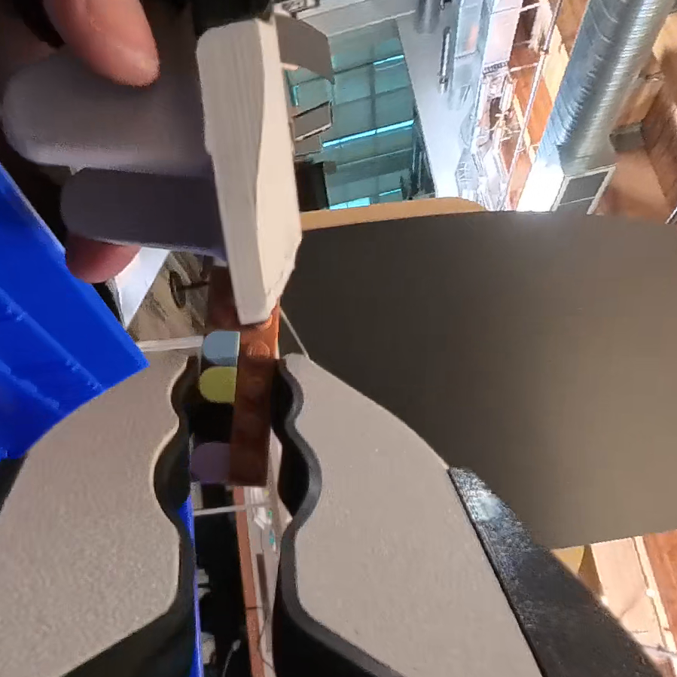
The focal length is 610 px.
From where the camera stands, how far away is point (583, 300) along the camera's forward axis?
58.6 centimetres

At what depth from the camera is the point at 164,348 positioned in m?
0.500

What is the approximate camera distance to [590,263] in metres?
0.603

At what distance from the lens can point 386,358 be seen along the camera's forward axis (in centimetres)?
50.9

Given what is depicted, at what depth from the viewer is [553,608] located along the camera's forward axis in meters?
0.076

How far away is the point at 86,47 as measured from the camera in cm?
11.2

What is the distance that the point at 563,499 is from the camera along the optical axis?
50.7cm

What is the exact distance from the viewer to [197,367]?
0.403ft

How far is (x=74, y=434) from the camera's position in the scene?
3.67 inches
